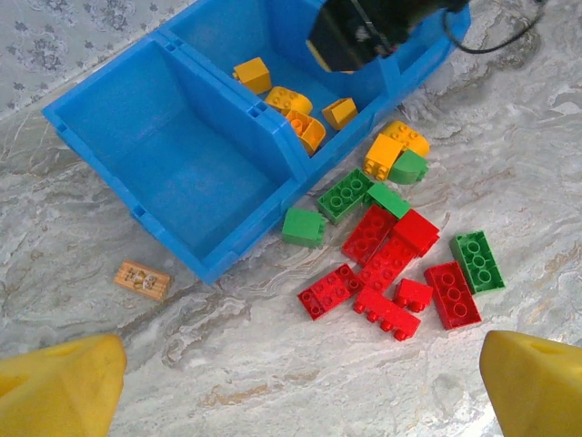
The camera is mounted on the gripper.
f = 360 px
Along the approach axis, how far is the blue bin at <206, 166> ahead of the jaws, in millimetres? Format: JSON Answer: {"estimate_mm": 372}
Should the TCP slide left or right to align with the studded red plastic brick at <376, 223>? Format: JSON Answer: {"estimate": "right"}
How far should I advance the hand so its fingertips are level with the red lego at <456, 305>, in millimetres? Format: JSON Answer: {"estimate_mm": 219}
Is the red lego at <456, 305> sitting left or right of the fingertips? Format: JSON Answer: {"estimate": "right"}
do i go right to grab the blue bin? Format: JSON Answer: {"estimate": false}
